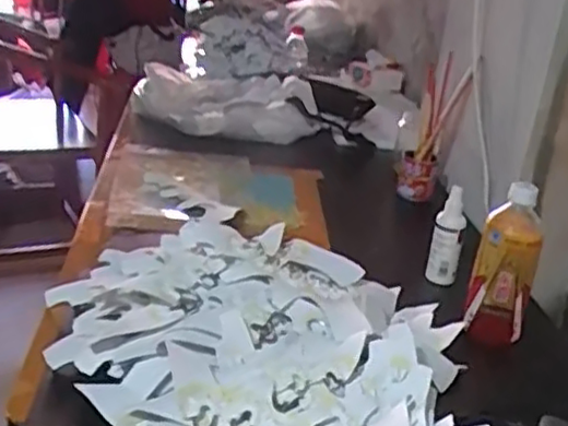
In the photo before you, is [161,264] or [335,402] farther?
[161,264]

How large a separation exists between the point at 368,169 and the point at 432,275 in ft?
1.819

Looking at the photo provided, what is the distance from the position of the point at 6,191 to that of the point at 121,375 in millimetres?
2014

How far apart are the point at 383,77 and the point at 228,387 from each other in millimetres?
1355

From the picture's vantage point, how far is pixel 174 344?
68.3 centimetres

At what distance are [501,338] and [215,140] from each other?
2.448ft

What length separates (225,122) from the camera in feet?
4.555

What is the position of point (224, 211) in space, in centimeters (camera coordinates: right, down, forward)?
(-8.4, -0.2, 104.4)

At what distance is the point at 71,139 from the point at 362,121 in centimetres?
142.6

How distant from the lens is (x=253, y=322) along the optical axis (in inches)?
28.33

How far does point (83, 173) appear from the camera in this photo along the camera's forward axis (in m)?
2.319

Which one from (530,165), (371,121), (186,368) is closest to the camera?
(186,368)

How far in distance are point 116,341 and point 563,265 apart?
2.349 feet

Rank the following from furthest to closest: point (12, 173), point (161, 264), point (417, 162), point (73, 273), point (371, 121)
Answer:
1. point (12, 173)
2. point (371, 121)
3. point (417, 162)
4. point (73, 273)
5. point (161, 264)

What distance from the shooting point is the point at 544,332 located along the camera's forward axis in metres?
0.826

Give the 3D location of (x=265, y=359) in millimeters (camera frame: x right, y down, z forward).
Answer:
(-16, 134, 673)

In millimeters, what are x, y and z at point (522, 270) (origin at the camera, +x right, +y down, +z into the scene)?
(260, 63, 792)

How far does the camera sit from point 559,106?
0.987 metres

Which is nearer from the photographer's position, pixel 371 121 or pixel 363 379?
pixel 363 379

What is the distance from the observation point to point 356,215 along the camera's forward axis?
5.017 ft

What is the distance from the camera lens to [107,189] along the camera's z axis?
107.2 cm

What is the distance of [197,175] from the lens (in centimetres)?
135.1

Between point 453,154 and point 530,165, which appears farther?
point 453,154
